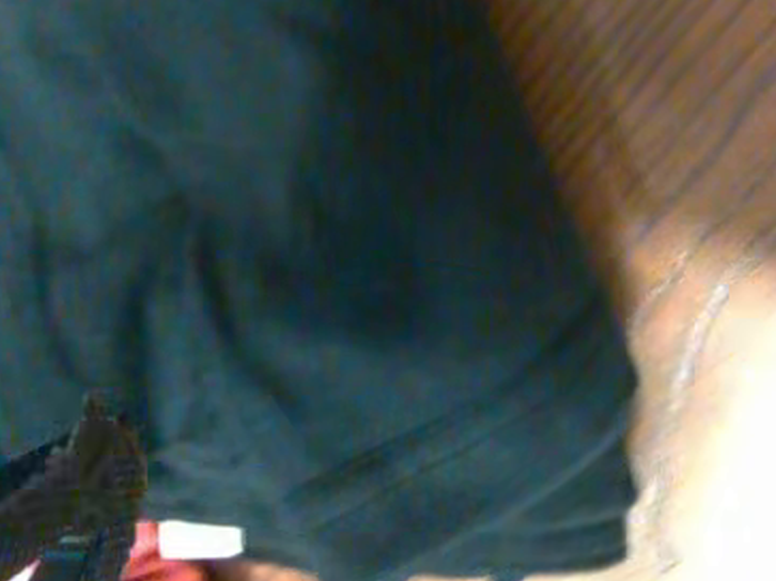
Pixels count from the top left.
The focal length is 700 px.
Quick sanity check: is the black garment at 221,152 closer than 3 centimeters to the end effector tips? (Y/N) N
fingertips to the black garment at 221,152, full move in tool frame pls 4.7 centimeters left, 3.1 centimeters up, 4.6 centimeters forward
